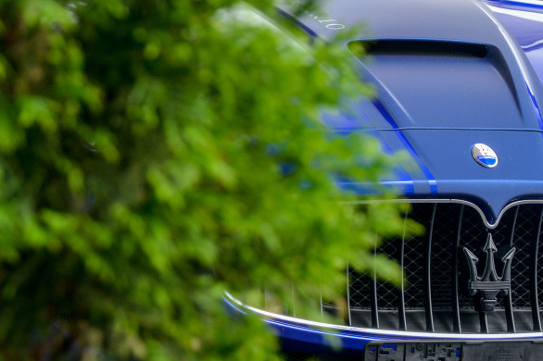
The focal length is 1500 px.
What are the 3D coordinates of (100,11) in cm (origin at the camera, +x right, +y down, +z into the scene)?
(-22, -22, 194)

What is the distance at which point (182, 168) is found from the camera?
1931 mm

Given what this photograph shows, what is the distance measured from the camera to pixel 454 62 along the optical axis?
161 inches

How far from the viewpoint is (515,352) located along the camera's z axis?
3.74 metres

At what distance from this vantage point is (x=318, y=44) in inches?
81.5

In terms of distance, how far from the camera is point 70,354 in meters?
2.08

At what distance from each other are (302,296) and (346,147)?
0.91ft

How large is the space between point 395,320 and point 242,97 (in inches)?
72.6

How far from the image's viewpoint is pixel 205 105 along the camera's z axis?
1.95 metres

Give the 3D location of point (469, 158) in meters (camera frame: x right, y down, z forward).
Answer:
(0.50, -0.05, 3.76)

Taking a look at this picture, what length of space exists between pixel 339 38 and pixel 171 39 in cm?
24

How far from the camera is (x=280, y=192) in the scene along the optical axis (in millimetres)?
2030

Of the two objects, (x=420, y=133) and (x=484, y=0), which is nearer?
(x=420, y=133)

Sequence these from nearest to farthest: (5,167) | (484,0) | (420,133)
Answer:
1. (5,167)
2. (420,133)
3. (484,0)

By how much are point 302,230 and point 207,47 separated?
0.29 m

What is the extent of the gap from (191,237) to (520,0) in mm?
3179

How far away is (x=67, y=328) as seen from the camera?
204cm

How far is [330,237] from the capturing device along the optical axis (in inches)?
81.0

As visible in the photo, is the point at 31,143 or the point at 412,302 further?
the point at 412,302

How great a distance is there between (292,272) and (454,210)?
1.73 metres

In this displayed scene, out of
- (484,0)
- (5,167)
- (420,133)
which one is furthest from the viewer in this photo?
(484,0)

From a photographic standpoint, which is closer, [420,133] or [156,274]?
[156,274]

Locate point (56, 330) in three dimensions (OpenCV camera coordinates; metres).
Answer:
(-0.29, 0.21, 2.06)
